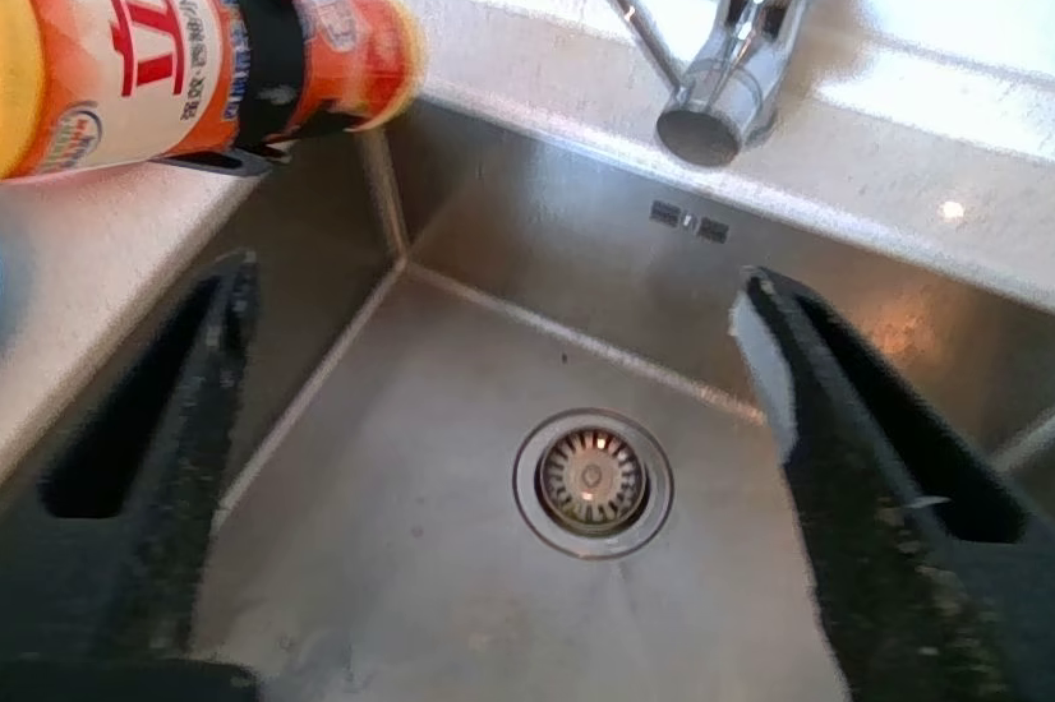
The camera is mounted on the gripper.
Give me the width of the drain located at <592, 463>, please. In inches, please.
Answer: 4.6 inches
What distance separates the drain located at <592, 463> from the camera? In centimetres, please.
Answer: 63.4 centimetres
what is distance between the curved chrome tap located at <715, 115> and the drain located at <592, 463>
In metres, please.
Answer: 0.306 metres
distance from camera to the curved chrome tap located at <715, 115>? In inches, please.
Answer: 16.4 inches
